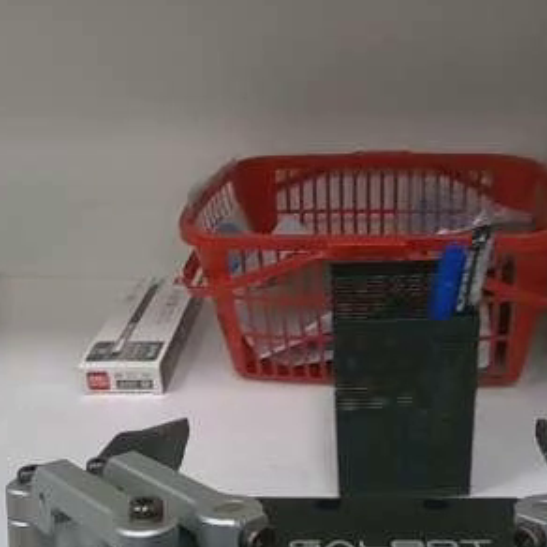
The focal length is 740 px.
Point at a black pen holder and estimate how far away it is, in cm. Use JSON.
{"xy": [405, 368], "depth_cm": 36.1}
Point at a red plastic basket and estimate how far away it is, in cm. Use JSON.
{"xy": [368, 205], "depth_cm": 60.0}
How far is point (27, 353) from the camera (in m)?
0.552
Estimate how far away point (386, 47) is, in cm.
56.0
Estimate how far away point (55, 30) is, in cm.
58.3
